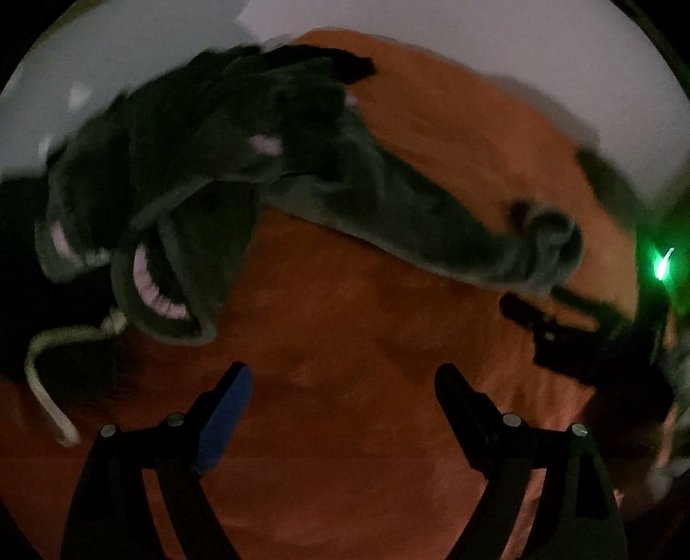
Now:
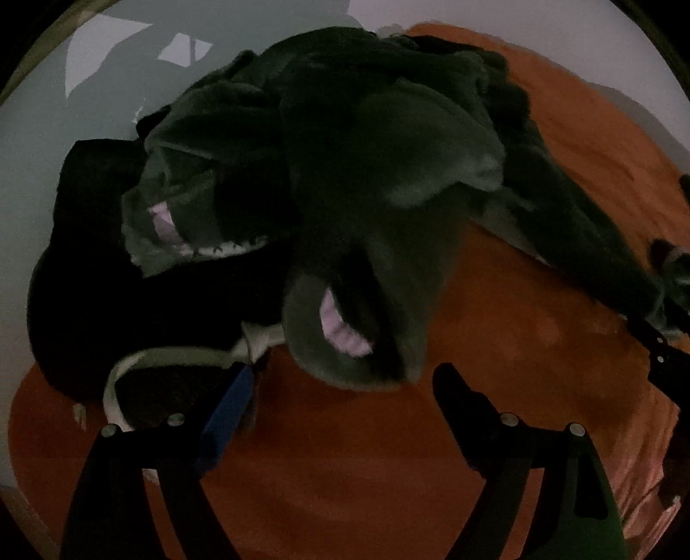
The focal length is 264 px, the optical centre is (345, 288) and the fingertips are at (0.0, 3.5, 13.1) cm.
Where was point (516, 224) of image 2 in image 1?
[319, 204]
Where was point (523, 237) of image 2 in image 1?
[325, 214]
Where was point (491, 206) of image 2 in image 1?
[292, 193]
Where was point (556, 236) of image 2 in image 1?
[365, 208]
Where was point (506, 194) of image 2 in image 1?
[308, 181]
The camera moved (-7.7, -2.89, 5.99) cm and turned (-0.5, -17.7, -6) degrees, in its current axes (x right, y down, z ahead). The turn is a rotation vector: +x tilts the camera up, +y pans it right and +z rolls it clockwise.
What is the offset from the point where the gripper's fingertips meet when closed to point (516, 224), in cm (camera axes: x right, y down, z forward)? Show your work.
In image 1: (319, 204)
Lens distortion: too large to triangulate
Depth ~ 18.1 cm
Right of the camera ~ 14.3 cm
Down from the camera ~ -5.4 cm
From the fingertips = (right, down, depth) - fingertips = (14.3, -5.4, 18.1) - (0.0, 3.5, 13.1) = (14.3, -8.9, 5.0) cm
Between the fingers? no
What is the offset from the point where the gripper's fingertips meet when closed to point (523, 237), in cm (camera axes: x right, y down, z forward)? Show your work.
In image 1: (325, 214)
Lens distortion: too large to triangulate
Depth ~ 18.1 cm
Right of the camera ~ 14.9 cm
Down from the camera ~ -4.3 cm
From the fingertips = (right, down, depth) - fingertips = (14.9, -4.3, 18.1) - (0.0, 3.5, 13.1) = (14.9, -7.8, 5.0) cm
Between the fingers? no
